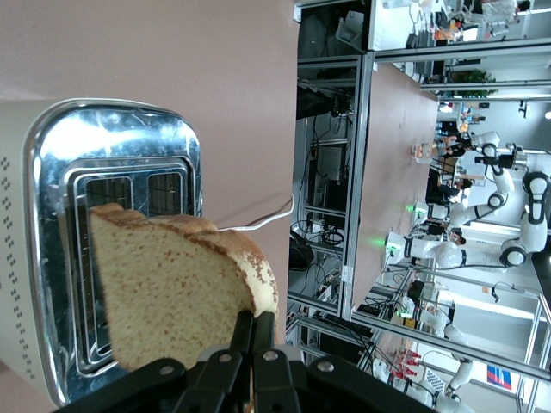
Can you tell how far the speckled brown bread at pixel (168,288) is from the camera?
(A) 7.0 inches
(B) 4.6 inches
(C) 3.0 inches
A
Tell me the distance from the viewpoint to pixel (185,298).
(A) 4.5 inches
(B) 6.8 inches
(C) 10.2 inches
B
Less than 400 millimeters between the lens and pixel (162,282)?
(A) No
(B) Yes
B
